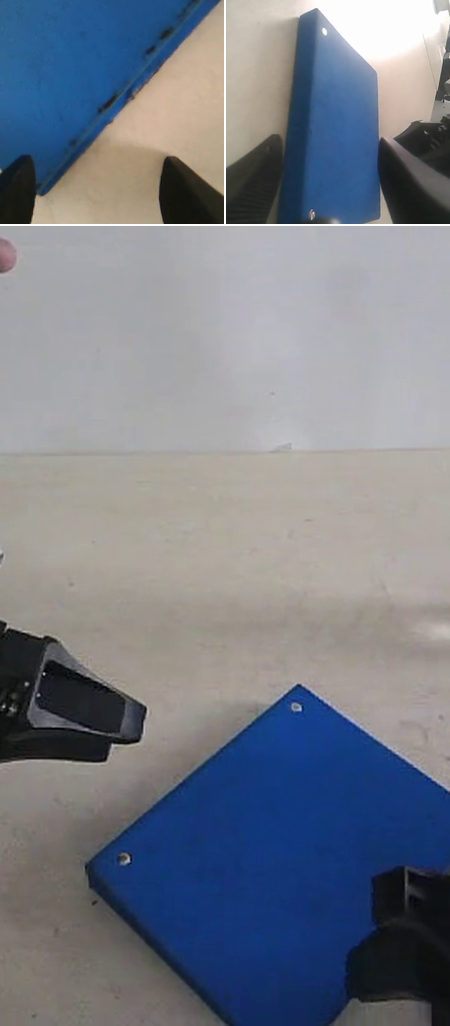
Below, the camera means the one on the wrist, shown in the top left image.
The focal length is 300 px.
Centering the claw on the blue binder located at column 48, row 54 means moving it 0.024 m to the left and 0.042 m up.
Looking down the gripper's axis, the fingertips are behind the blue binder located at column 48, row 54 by 0.035 m.
